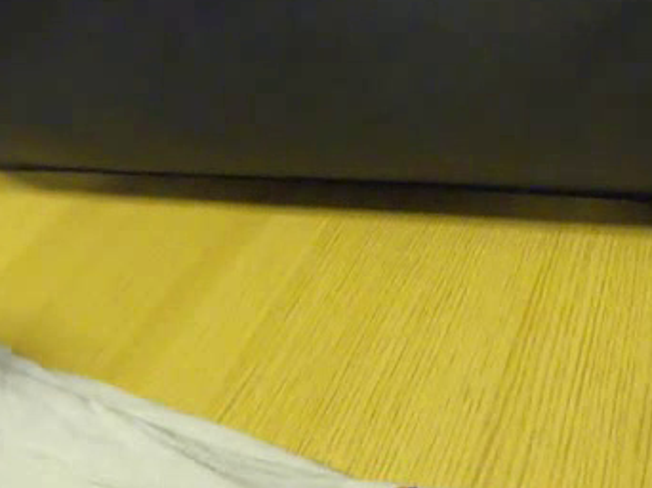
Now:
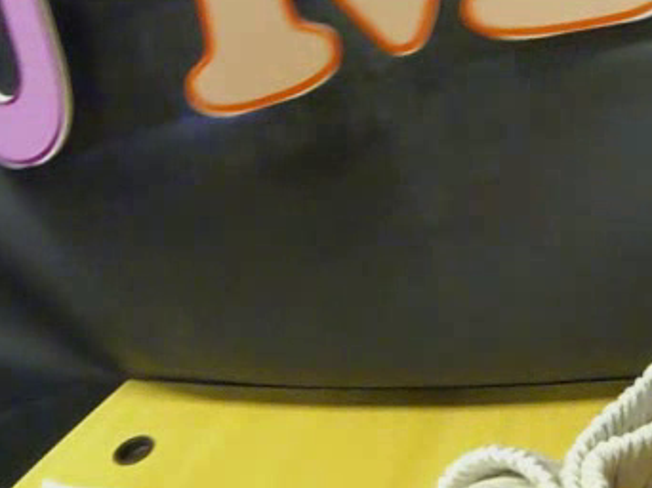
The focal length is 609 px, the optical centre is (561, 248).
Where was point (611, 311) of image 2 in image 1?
[476, 74]
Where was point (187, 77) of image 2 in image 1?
out of view
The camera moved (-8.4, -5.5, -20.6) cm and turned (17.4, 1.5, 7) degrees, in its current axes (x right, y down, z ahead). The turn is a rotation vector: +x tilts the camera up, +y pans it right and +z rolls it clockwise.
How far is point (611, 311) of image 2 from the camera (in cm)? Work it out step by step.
Same point in image 1: (476, 74)
Lens distortion: too large to triangulate
Estimated depth ≈ 45.7 cm
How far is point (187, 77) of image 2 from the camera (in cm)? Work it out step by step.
Same point in image 1: out of view, so can't triangulate
Estimated depth ≈ 35.2 cm
